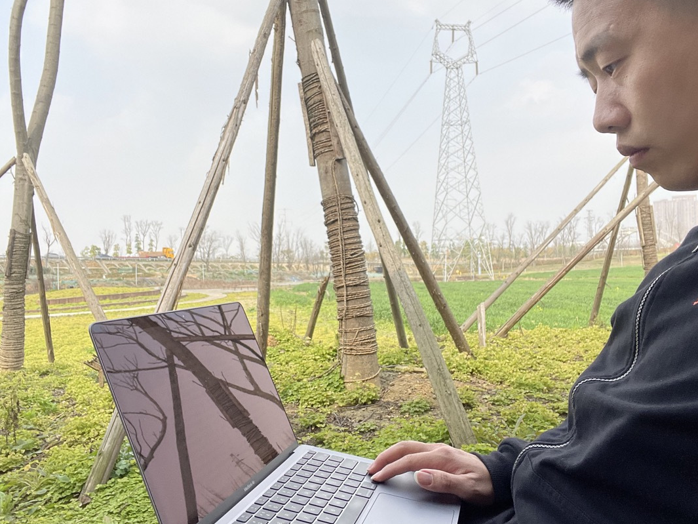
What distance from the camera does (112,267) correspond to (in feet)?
15.0

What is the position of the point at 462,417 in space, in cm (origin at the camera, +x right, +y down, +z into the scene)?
(44, 60, 180)

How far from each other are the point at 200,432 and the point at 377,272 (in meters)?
3.50

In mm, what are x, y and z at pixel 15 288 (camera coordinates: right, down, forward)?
(-2721, 212, 3603)

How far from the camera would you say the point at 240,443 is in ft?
2.81

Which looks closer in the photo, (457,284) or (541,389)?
(541,389)

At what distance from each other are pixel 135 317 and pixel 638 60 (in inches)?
33.5

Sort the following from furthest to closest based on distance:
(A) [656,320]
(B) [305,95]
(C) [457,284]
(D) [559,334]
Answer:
1. (C) [457,284]
2. (D) [559,334]
3. (B) [305,95]
4. (A) [656,320]

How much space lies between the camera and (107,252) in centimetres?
472

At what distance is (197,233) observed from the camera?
1.92 metres

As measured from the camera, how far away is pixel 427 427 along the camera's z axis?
2011 millimetres

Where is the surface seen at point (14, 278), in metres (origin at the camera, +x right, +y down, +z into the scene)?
(-2.72, 0.13, 3.59)

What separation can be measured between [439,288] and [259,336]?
135 centimetres

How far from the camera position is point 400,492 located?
0.83 metres

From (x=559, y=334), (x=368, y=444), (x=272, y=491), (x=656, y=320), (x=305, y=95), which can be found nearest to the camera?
(x=656, y=320)

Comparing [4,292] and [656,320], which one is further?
[4,292]

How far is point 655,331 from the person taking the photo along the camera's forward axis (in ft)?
2.19

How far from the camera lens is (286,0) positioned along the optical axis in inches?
107

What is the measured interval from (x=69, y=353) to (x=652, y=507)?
4.45 m

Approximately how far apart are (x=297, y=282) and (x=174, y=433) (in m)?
5.23

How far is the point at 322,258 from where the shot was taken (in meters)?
6.99

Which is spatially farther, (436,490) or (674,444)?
(436,490)

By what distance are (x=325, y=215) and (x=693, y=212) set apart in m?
1.99
